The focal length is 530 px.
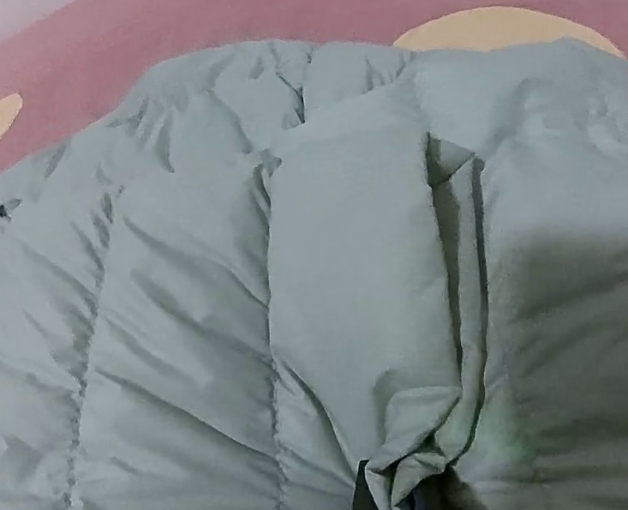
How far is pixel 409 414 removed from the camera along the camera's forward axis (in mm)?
102

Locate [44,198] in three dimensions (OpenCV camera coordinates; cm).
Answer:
(-11.4, -2.8, 20.0)

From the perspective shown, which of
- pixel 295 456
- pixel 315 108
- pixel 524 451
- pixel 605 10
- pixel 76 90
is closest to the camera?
pixel 524 451

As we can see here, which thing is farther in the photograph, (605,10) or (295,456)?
(605,10)

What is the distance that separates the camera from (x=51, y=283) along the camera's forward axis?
16.0cm

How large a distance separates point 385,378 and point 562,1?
0.793 feet

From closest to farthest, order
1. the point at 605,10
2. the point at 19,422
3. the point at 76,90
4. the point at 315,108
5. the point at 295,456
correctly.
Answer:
the point at 295,456 → the point at 19,422 → the point at 315,108 → the point at 605,10 → the point at 76,90

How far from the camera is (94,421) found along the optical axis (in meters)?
0.13

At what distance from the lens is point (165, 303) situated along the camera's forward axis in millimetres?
140

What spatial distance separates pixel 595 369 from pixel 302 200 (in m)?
0.09

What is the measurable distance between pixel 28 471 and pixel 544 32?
268mm

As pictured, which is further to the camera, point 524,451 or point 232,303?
point 232,303

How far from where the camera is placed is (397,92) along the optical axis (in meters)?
0.17

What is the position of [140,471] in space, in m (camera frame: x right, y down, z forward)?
(-0.044, 0.050, 0.116)

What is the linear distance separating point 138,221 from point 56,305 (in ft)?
0.12

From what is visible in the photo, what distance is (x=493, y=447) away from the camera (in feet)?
0.30

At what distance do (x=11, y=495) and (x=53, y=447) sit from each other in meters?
0.02

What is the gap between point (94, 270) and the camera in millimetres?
156

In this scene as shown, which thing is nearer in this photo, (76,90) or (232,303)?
(232,303)

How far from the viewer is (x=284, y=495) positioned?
10.7cm

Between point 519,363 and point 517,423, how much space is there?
13 mm

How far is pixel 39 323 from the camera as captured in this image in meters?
0.15

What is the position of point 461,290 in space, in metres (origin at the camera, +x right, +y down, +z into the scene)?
(0.033, 0.007, 0.113)
